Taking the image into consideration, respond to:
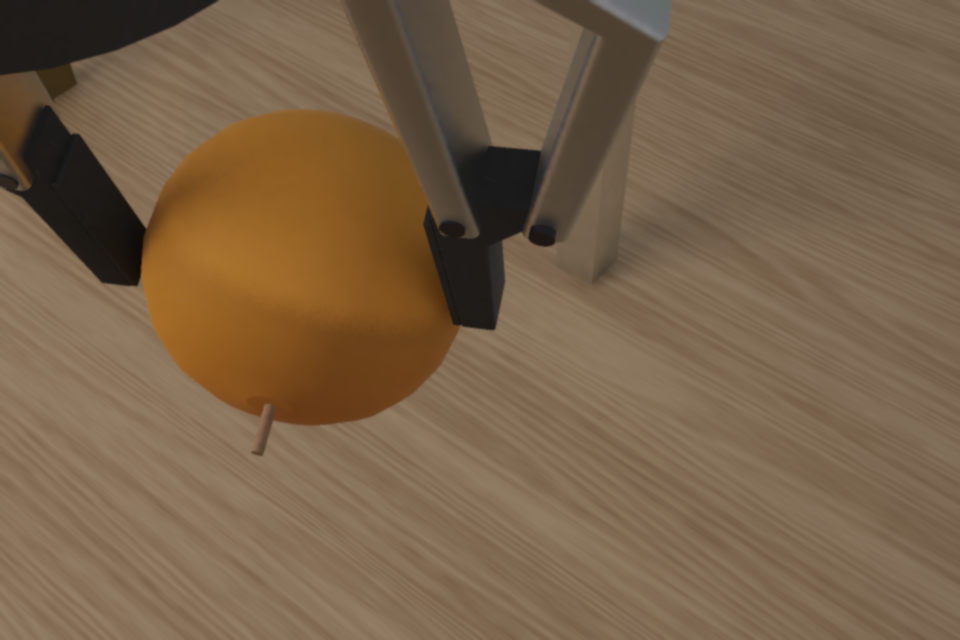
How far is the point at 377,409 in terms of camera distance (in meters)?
0.241

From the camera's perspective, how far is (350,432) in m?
1.422

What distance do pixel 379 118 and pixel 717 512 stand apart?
0.823 metres

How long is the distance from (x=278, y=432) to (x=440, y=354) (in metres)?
1.213

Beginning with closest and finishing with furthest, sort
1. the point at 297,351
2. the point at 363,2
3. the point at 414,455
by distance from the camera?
1. the point at 363,2
2. the point at 297,351
3. the point at 414,455

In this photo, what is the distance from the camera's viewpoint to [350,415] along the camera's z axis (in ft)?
0.786

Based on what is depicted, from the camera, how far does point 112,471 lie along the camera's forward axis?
1.388m

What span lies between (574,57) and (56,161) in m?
0.102

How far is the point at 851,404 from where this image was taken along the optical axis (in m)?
1.443

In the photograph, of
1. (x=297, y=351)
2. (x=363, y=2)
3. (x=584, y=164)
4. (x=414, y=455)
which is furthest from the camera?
(x=414, y=455)

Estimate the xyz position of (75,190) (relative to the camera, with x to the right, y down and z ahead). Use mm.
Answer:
(-76, -24, 218)

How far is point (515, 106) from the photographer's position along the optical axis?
1816mm

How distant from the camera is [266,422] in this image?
232 millimetres

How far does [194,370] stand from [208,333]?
0.015 metres

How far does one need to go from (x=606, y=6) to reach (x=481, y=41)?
1.833 m

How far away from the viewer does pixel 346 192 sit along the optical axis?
0.719 ft

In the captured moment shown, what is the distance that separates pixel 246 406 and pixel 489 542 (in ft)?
3.642

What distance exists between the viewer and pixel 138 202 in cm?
168.4

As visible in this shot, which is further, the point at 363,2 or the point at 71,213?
the point at 71,213

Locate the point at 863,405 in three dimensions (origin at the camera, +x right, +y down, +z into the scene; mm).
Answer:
(475, 106, 1441)

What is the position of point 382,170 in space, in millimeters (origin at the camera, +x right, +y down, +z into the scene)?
(-19, -29, 226)
